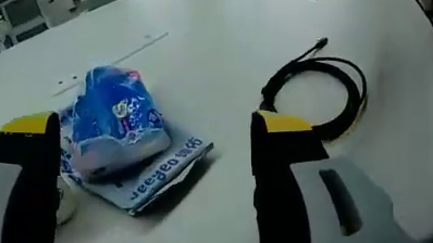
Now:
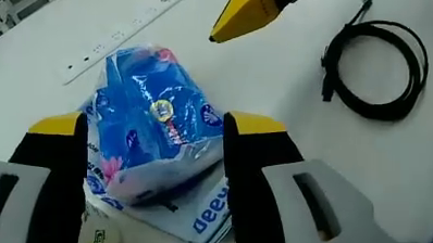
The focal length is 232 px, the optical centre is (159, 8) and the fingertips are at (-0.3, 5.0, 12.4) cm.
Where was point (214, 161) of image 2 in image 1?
[154, 152]
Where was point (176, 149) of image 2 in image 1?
[124, 134]
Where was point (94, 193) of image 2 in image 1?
[63, 172]
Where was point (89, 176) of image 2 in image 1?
[62, 161]
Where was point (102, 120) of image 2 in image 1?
[78, 118]
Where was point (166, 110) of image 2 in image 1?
[123, 110]
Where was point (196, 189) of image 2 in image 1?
[139, 174]
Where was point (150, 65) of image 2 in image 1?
[120, 80]
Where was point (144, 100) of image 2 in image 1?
[109, 103]
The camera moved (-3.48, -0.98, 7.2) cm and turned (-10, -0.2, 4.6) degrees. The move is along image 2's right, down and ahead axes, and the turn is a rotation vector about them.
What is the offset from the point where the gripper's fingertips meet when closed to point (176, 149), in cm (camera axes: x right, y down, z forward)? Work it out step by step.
Same point in image 1: (124, 134)
Lens distortion: noticeable, but triangulation still works here
Without the rotation = (124, 134) rotated by (10, 0.2, -4.6) degrees = (135, 88)
Parallax in y = 88 - 149 = -61 px
Pixels from centre = 88 - 8 = 80 px
Depth = (focal length * move down - pixels from centre * move ahead) / parallax = (232 * (-0.98) - 80 * 7.2) / (-61) = (-227.36 - 576) / (-61) = -803.36 / (-61) = 13.2 cm
Right of the camera: about 1.1 cm
Down from the camera: about 9.3 cm
From the fingertips = (right, down, depth) - fingertips = (1.1, 9.3, 13.2) - (-0.3, 5.0, 12.4) = (1.4, 4.3, 0.8) cm
Between the fingers? no
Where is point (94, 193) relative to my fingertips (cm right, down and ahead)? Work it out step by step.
Same point in image 1: (63, 172)
Lens distortion: noticeable, but triangulation still works here
Without the rotation = (63, 172) rotated by (10, 0.2, -4.6) degrees = (84, 123)
Parallax in y = 123 - 193 = -70 px
Pixels from centre = 123 - 8 = 115 px
Depth = (focal length * move down - pixels from centre * move ahead) / parallax = (232 * (-0.98) - 115 * 7.2) / (-70) = (-227.36 - 828) / (-70) = -1055.36 / (-70) = 15.1 cm
Right of the camera: about -5.9 cm
Down from the camera: about 16.6 cm
From the fingertips = (right, down, depth) - fingertips = (-5.9, 16.6, 15.1) - (-0.3, 5.0, 12.4) = (-5.6, 11.6, 2.7) cm
Between the fingers? no
